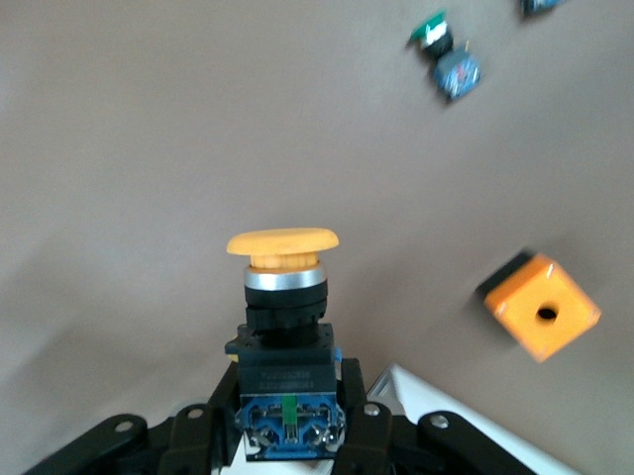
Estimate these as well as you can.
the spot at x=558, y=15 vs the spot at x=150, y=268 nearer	The spot at x=558, y=15
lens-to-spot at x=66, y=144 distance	443 mm
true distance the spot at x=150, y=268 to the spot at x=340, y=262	235 mm
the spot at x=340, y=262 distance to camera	452 mm
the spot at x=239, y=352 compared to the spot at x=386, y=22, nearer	The spot at x=239, y=352
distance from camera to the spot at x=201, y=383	504 mm
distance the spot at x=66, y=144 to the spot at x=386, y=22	384 mm
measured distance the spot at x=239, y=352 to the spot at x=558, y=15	442 mm
